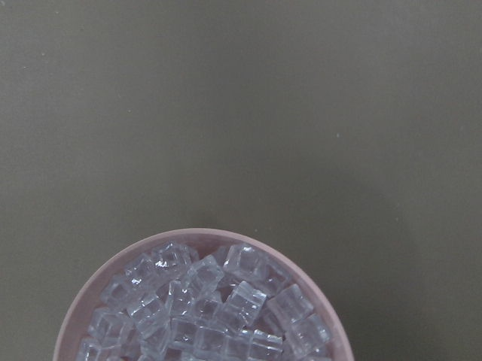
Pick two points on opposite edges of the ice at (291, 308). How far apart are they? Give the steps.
Actual size ≈ 2.3 cm
Edges: (280, 292), (299, 319)
Size in pixels = √((299 − 280)² + (319 − 292)²) = 33 px
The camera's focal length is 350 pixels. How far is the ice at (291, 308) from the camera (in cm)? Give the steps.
Depth = focal length × actual size / size in pixels = 350 × 2.3 / 33 = 24.4 cm
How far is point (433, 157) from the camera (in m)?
0.32
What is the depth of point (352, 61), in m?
0.34
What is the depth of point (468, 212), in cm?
30.9
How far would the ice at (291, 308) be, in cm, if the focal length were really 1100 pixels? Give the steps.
Depth = focal length × actual size / size in pixels = 1100 × 2.3 / 33 = 76.7 cm
